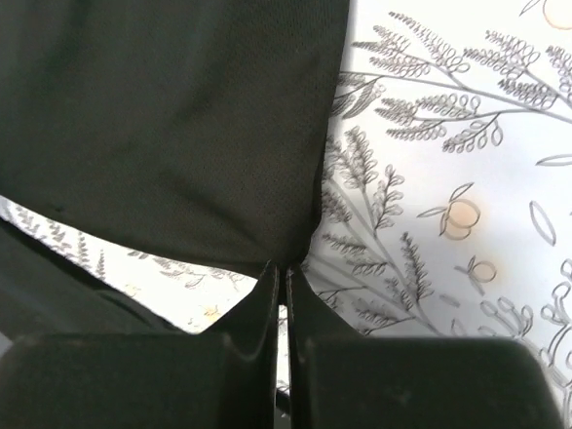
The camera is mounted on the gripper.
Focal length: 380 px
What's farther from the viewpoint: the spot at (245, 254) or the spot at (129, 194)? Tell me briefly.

The spot at (129, 194) is the more distant one.

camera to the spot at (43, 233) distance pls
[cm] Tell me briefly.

I'd estimate 26.1 centimetres.

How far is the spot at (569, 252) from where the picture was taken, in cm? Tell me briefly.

Depth: 10.9 centimetres.

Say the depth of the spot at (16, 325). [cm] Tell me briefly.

Approximately 33.5 centimetres.

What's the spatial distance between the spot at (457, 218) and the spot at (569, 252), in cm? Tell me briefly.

About 3.1 centimetres, straight-line.

